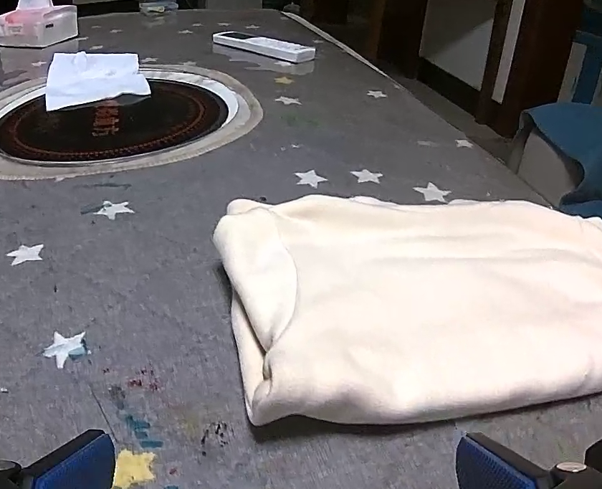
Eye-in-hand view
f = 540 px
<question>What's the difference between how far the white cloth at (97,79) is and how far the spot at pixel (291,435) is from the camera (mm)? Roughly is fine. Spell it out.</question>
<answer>three hundred fifty millimetres</answer>
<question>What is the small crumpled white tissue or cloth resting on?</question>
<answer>The round black cooktop</answer>
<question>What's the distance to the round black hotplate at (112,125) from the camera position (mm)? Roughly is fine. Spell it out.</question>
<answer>four hundred sixty-one millimetres</answer>
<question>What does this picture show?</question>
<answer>A folded cream garment lies on a grey table patterned with stars, with a round black cooktop and a few other items farther back.</answer>
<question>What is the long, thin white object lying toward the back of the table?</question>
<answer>It looks like a white remote control.</answer>
